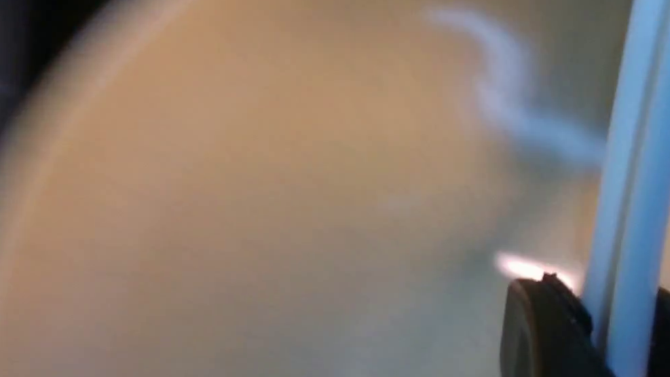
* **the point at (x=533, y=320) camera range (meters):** 0.101
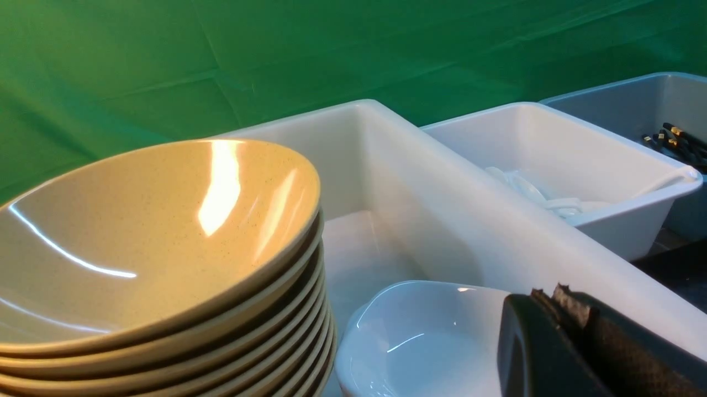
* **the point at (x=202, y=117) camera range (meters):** 0.648
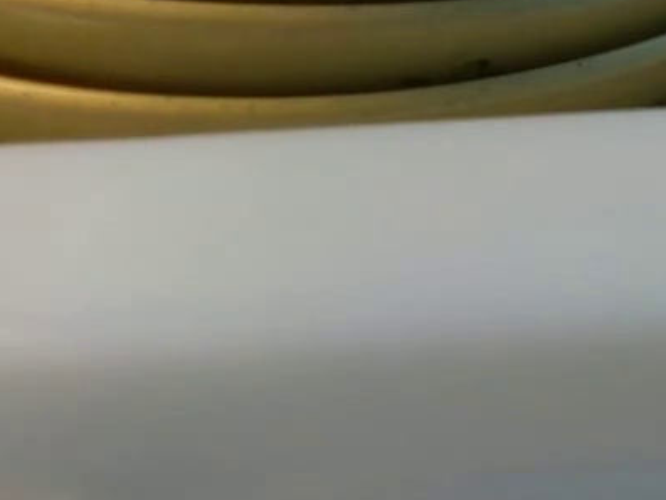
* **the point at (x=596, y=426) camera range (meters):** 0.147
